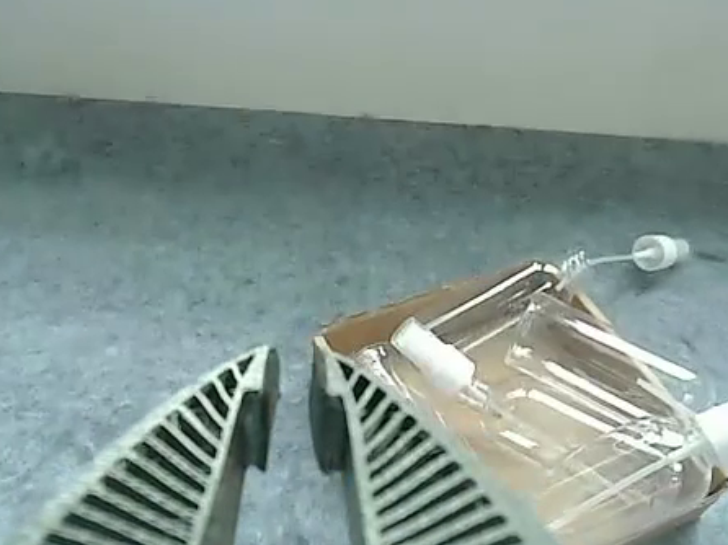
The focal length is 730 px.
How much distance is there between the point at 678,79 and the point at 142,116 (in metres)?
0.416

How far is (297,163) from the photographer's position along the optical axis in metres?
0.552

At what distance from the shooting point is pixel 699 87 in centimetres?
55.7

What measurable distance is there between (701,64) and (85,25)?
46.5cm

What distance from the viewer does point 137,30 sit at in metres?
0.556

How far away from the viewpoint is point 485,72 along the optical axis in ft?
1.839

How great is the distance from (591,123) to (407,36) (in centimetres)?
16.7

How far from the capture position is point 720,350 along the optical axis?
1.488ft

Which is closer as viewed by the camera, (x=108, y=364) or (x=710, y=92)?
(x=108, y=364)

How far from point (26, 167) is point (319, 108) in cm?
22.9

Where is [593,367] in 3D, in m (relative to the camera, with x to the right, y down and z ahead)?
(0.130, 0.054, 0.426)

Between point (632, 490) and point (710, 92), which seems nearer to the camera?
point (632, 490)

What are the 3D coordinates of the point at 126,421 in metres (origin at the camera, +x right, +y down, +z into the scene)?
(-0.130, 0.082, 0.406)

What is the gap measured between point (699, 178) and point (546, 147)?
114 millimetres

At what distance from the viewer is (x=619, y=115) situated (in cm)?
58.1

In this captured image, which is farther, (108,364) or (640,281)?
(640,281)

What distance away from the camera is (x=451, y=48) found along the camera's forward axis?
54.6 centimetres

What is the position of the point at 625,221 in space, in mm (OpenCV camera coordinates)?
(185, -37, 523)

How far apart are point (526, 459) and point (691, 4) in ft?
1.098

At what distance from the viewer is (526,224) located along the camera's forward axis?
51.7 centimetres

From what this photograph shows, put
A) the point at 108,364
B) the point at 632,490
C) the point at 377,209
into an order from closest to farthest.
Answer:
the point at 632,490
the point at 108,364
the point at 377,209

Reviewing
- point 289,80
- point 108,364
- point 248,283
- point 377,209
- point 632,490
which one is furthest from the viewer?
point 289,80

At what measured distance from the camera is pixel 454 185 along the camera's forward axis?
0.541m
